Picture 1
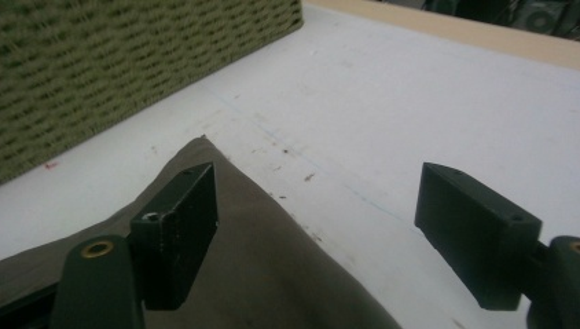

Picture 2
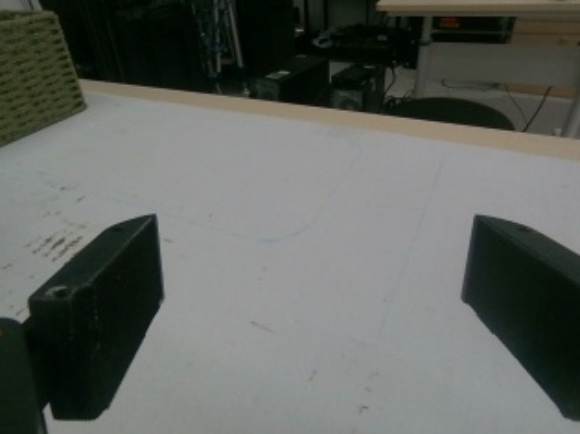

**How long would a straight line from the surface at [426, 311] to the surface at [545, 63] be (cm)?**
163.3

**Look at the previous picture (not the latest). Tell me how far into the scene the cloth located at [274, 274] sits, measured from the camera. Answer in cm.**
15.4

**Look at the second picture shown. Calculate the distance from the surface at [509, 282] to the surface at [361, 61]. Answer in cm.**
290.0

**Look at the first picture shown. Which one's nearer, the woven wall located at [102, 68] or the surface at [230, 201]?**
surface at [230, 201]

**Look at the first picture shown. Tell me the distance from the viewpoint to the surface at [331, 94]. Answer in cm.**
26.3

